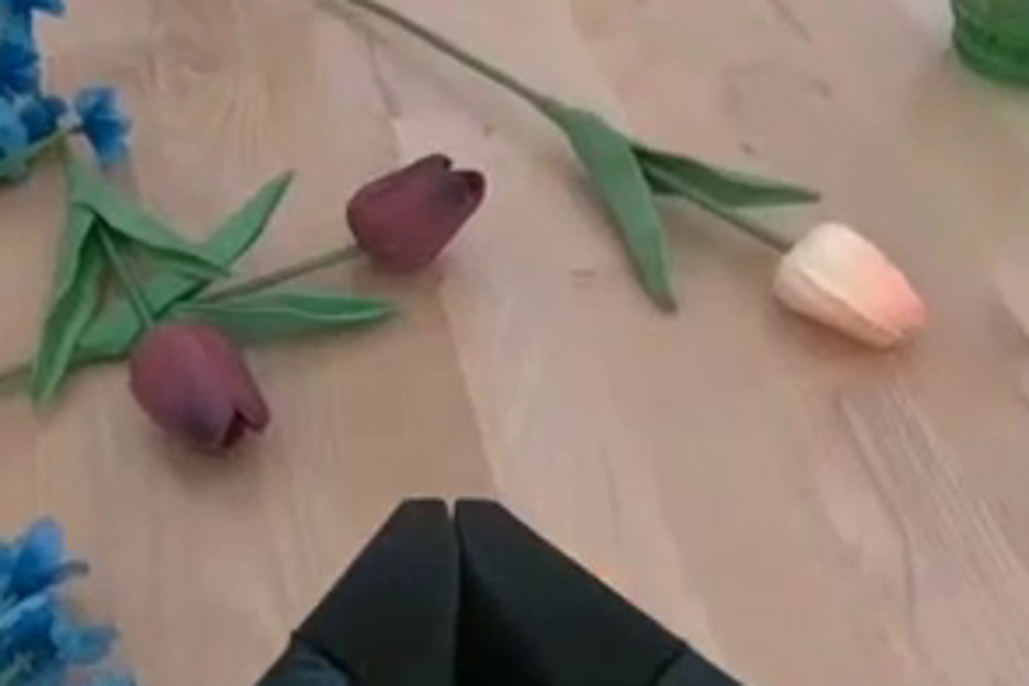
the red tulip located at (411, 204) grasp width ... 1.6 in
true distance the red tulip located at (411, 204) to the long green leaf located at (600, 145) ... 3.4 in
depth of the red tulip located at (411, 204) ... 15.1 in
